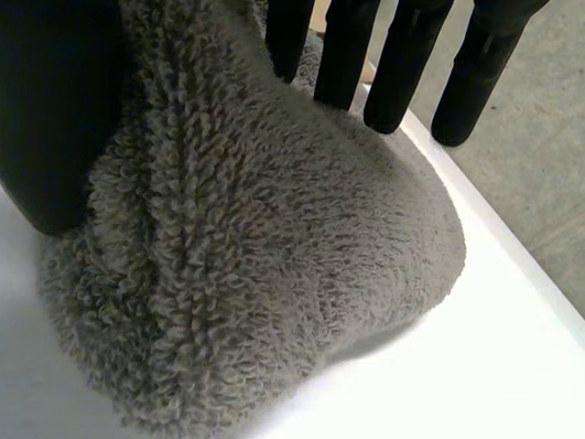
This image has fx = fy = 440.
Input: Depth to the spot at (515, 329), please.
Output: 31.5 cm
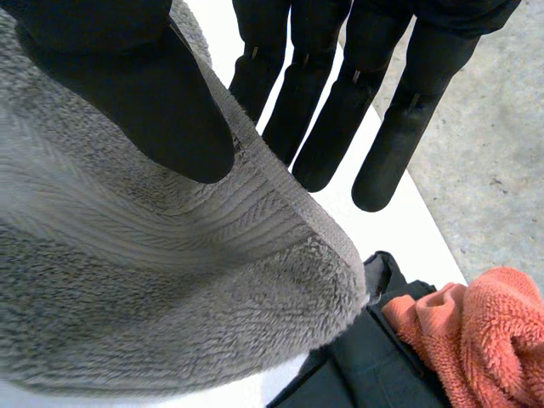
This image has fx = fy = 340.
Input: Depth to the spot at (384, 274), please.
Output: 31.3 cm
